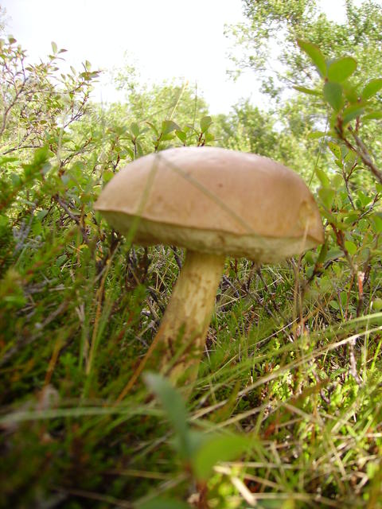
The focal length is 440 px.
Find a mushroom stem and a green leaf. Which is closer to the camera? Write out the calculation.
Mushroom stem: at (189, 316), depth ≈ 21.6 cm
Green leaf: at (172, 409), depth ≈ 11.3 cm
Depths: 11.3 < 21.6
Closer to the camera: green leaf
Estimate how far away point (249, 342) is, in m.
0.284
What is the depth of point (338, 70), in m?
0.199
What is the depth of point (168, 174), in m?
0.172
